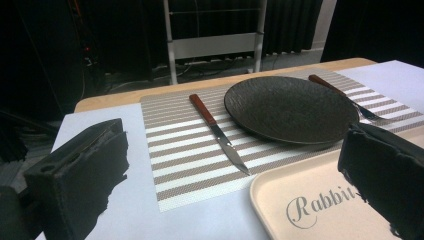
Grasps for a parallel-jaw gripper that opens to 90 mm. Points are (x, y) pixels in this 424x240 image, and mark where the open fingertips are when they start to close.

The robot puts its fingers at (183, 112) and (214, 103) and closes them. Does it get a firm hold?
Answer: Yes

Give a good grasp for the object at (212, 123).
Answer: [[194, 116], [213, 111]]

